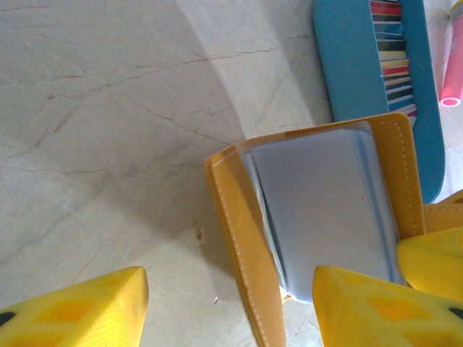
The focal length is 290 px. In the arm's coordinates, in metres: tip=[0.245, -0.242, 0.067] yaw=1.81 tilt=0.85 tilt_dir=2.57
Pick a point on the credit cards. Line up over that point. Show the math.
Credit cards: at (393, 61)
Going straight down, the gripper lands at: (161, 259)
Error right in the picture ≈ 0.180 m
Error up in the picture ≈ 0.136 m
Picture right, in the arm's axes = (cos(yaw), sin(yaw)) = (cos(1.81), sin(1.81)) = (-0.237, 0.972)
Picture up, in the arm's axes = (-sin(yaw), cos(yaw)) = (-0.972, -0.237)
Move = error right · picture right + error up · picture up = 0.180 · (-0.237, 0.972) + 0.136 · (-0.972, -0.237) = (-0.175, 0.143) m
New position = tip + move = (0.245, -0.242) + (-0.175, 0.143) = (0.070, -0.099) m
Length of the move = √((-0.175)² + 0.143²) = 0.226 m
Already lined up (within 0.02 m)? 0.226 ≥ 0.02, so no
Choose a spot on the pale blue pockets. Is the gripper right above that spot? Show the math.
Pale blue pockets: at (325, 210)
Going straight down, the gripper lands at: (161, 259)
Error right in the picture ≈ 0.052 m
Error up in the picture ≈ 0.022 m
Picture right, in the arm's axes = (cos(yaw), sin(yaw)) = (cos(1.81), sin(1.81)) = (-0.237, 0.972)
Picture up, in the arm's axes = (-sin(yaw), cos(yaw)) = (-0.972, -0.237)
Move = error right · picture right + error up · picture up = 0.052 · (-0.237, 0.972) + 0.022 · (-0.972, -0.237) = (-0.034, 0.045) m
New position = tip + move = (0.245, -0.242) + (-0.034, 0.045) = (0.211, -0.197) m
Length of the move = √((-0.034)² + 0.045²) = 0.056 m
Lined up (within 0.02 m)? 0.056 ≥ 0.02, so no
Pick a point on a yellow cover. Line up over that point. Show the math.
Yellow cover: at (242, 232)
Going straight down, the gripper lands at: (161, 259)
Error right in the picture ≈ 0.013 m
Error up in the picture ≈ 0.014 m
Picture right, in the arm's axes = (cos(yaw), sin(yaw)) = (cos(1.81), sin(1.81)) = (-0.237, 0.972)
Picture up, in the arm's axes = (-sin(yaw), cos(yaw)) = (-0.972, -0.237)
Move = error right · picture right + error up · picture up = 0.013 · (-0.237, 0.972) + 0.014 · (-0.972, -0.237) = (-0.017, 0.009) m
New position = tip + move = (0.245, -0.242) + (-0.017, 0.009) = (0.228, -0.233) m
Length of the move = √((-0.017)² + 0.009²) = 0.019 m
Already lined up (within 0.02 m)? 0.019 < 0.02, so yes
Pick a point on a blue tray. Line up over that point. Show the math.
Blue tray: at (347, 64)
Going straight down, the gripper lands at: (161, 259)
Error right in the picture ≈ 0.118 m
Error up in the picture ≈ 0.117 m
Picture right, in the arm's axes = (cos(yaw), sin(yaw)) = (cos(1.81), sin(1.81)) = (-0.237, 0.972)
Picture up, in the arm's axes = (-sin(yaw), cos(yaw)) = (-0.972, -0.237)
Move = error right · picture right + error up · picture up = 0.118 · (-0.237, 0.972) + 0.117 · (-0.972, -0.237) = (-0.142, 0.087) m
New position = tip + move = (0.245, -0.242) + (-0.142, 0.087) = (0.103, -0.155) m
Length of the move = √((-0.142)² + 0.087²) = 0.167 m
Already lined up (within 0.02 m)? 0.167 ≥ 0.02, so no
